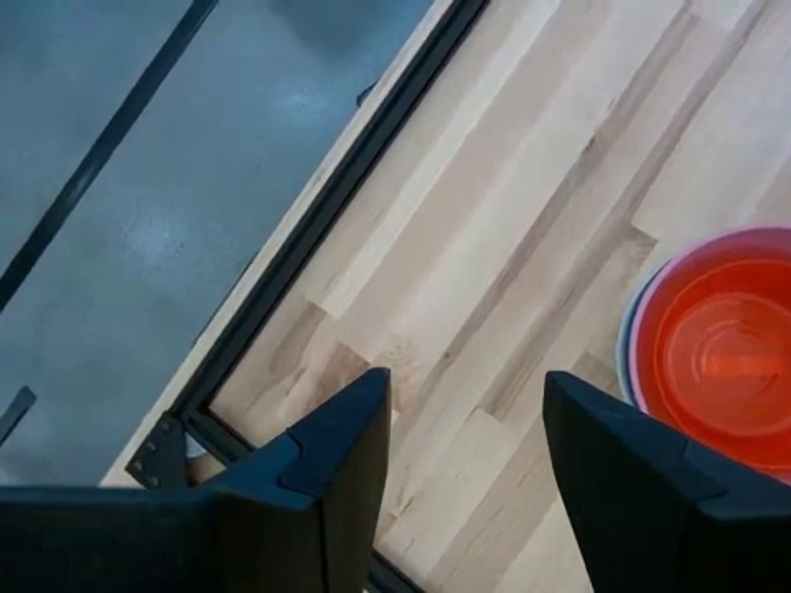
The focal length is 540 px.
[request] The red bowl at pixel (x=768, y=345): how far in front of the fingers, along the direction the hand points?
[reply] 0.216 m
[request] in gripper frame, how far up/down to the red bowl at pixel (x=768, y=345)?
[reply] down: 0.087 m
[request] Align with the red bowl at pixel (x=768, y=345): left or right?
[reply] right
